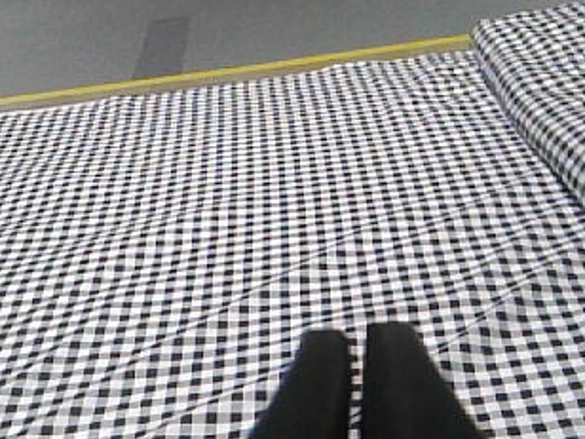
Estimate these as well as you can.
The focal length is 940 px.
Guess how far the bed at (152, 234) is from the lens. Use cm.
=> 113.4 centimetres from the camera.
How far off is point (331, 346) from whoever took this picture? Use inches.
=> Point (331, 346) sits about 4.3 inches away.
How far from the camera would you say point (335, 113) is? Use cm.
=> Maybe 137.5 centimetres.
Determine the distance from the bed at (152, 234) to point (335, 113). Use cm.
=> Around 37.4 centimetres.
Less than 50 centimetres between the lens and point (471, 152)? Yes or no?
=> No
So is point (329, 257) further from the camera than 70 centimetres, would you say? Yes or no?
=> Yes
